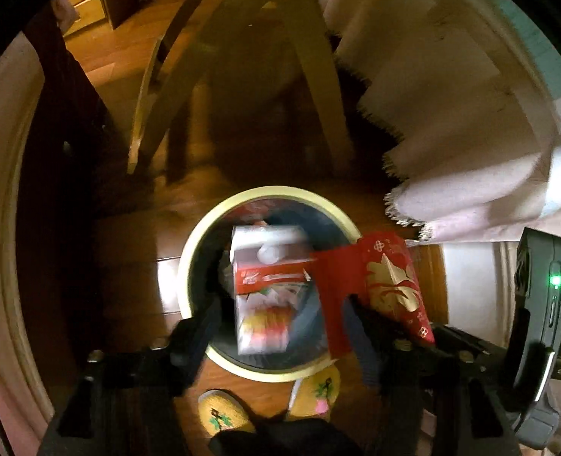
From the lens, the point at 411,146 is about 0.43 m away.
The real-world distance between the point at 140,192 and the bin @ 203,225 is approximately 0.33 m.
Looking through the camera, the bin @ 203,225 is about 0.25 m away.
